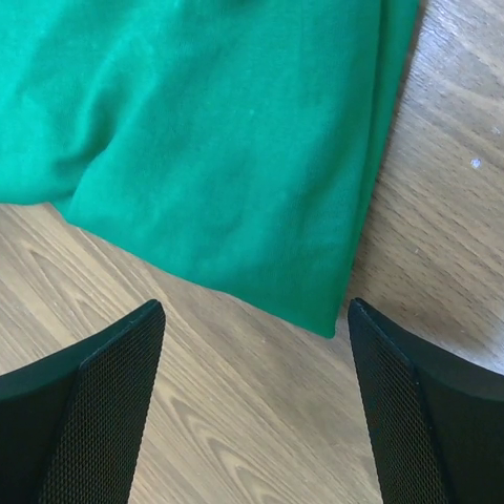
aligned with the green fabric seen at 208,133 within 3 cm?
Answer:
No
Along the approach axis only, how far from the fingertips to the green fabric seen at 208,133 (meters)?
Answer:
Roughly 0.046 m
